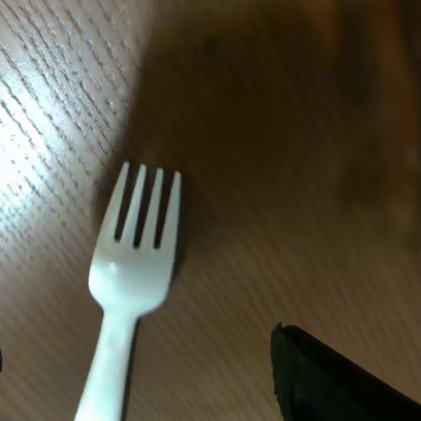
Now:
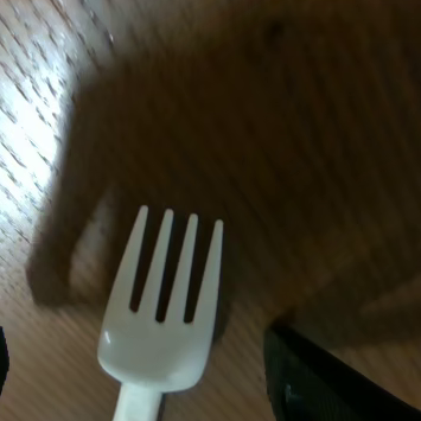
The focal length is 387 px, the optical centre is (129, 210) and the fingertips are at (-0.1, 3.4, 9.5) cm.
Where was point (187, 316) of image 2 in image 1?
[155, 243]
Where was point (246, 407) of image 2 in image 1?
[198, 331]
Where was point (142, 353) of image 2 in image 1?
[122, 280]
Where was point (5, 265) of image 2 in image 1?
[17, 215]
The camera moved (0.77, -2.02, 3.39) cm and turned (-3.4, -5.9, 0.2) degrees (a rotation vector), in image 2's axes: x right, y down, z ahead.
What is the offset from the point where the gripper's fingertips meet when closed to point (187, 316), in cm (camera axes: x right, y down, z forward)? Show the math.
Same point in image 1: (155, 243)
Lens distortion: small
Corrected for the turn = (155, 243) rotated by (3.4, 5.9, -0.2) degrees = (195, 220)
Disparity in y = 220 - 316 = -96 px
Pixels from centre = 220 - 210 = 10 px
Depth = (focal length × move down - pixels from centre × move ahead) / disparity = (387 × (-2.02) - 10 × 3.39) / (-96) = (-781.74 - 33.9) / (-96) = -815.64 / (-96) = 8.5 cm
Right of the camera = (x - centre x) × depth / focal length = (187 - 129) × 8.5 / 387 = 1.3 cm
Down from the camera = (y - centre y) × depth / focal length = (316 - 210) × 8.5 / 387 = 2.3 cm
From the fingertips = (right, down, depth) - fingertips = (1.3, 2.3, 8.5) - (-0.1, 3.4, 9.5) = (1.4, -1.1, -1.0) cm
Between the fingers? maybe
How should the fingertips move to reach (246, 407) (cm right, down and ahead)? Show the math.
Same point in image 1: (198, 331)
Lens distortion: small
Corrected for the turn = (198, 331) rotated by (3.4, 5.9, -0.2) degrees = (239, 308)
Disparity in y = 308 - 407 = -99 px
Pixels from centre = 308 - 210 = 98 px
Depth = (focal length × move down - pixels from centre × move ahead) / disparity = (387 × (-2.02) - 98 × 3.39) / (-99) = (-781.74 - 332.22) / (-99) = -1113.96 / (-99) = 11.3 cm
Right of the camera = (x - centre x) × depth / focal length = (246 - 129) × 11.3 / 387 = 3.4 cm
Down from the camera = (y - centre y) × depth / focal length = (407 - 210) × 11.3 / 387 = 5.8 cm
From the fingertips = (right, down, depth) - fingertips = (3.4, 5.8, 11.3) - (-0.1, 3.4, 9.5) = (3.5, 2.4, 1.8) cm
Between the fingers? no
